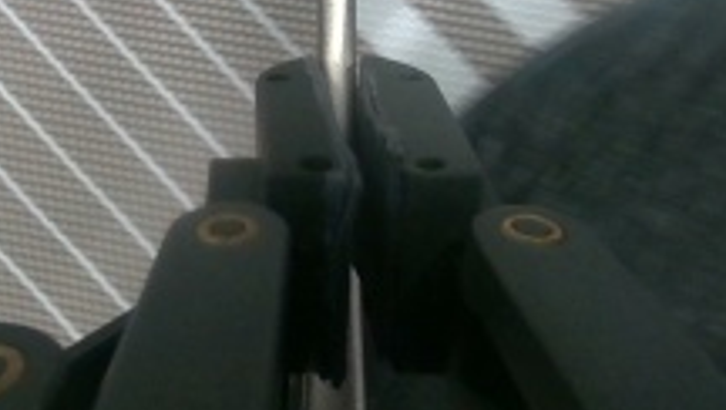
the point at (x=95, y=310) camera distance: 15 cm
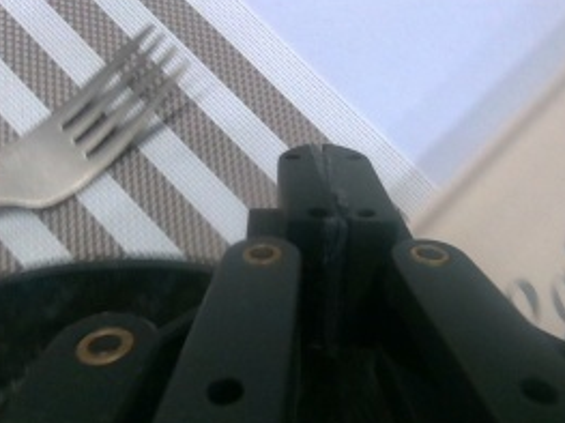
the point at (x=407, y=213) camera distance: 14 cm
